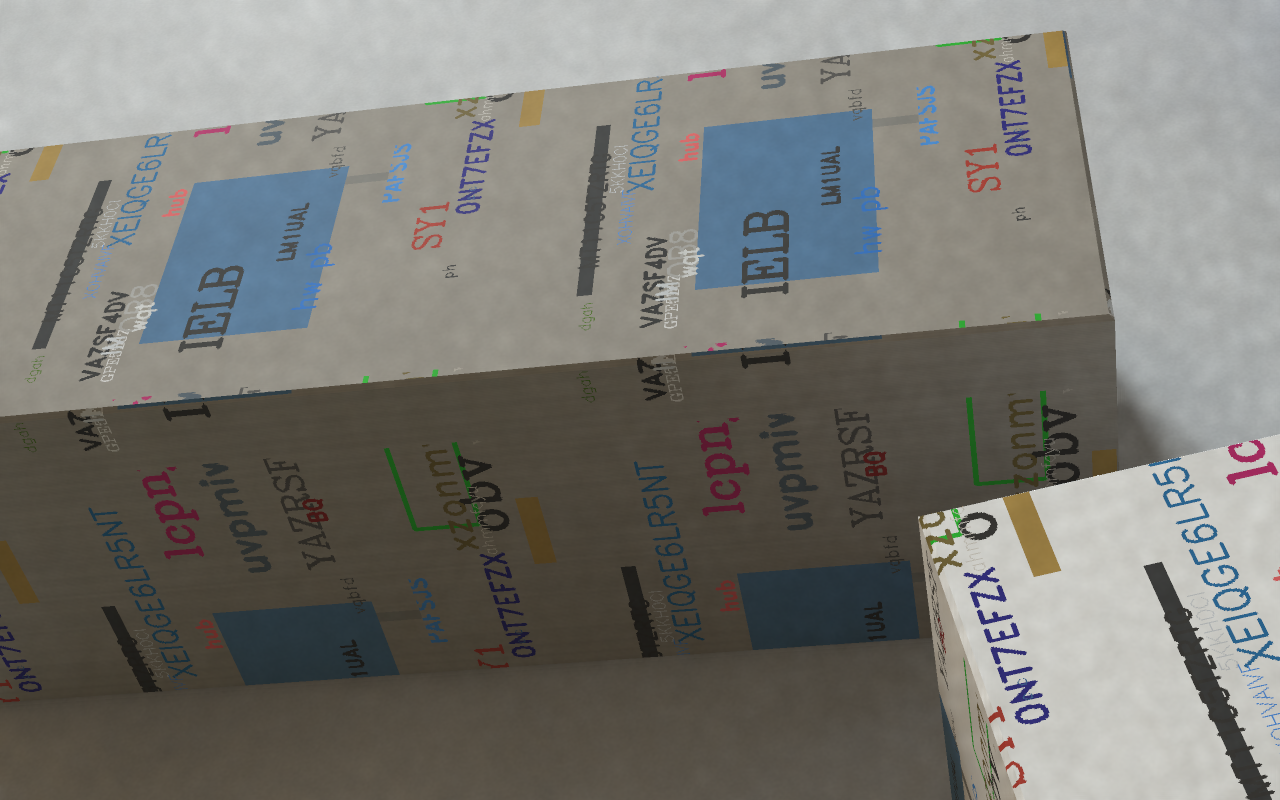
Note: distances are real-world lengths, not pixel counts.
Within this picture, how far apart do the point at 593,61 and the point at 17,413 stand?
21.8 cm

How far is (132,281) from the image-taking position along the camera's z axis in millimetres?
366

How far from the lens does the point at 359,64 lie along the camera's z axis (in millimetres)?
541

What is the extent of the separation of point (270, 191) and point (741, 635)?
0.12m

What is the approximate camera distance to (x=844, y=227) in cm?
34.3

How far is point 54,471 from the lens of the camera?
35.2 centimetres

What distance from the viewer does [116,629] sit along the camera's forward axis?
37.9 centimetres

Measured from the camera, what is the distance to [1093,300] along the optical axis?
31.9 centimetres

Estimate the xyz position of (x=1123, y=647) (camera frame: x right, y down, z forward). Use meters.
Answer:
(0.060, 0.031, 0.261)

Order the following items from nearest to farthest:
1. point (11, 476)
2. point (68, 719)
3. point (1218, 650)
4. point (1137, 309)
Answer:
point (1218, 650), point (11, 476), point (68, 719), point (1137, 309)

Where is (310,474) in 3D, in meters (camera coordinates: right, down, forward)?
(-0.055, 0.012, 0.349)

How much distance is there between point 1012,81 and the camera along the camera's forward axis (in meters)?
0.36

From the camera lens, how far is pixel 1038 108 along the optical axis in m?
0.36

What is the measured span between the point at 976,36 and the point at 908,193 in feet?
0.55

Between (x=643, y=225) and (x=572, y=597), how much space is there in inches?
2.62

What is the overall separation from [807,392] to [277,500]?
0.09 m

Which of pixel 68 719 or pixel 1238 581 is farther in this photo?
pixel 68 719

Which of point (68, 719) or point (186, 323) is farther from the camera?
point (68, 719)

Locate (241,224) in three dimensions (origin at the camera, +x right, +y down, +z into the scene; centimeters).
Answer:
(-7.1, -3.1, 37.3)

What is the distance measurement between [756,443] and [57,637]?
0.450 feet

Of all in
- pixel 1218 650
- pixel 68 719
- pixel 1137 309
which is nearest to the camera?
pixel 1218 650

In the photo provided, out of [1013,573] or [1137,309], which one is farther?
[1137,309]

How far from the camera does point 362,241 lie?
0.36m
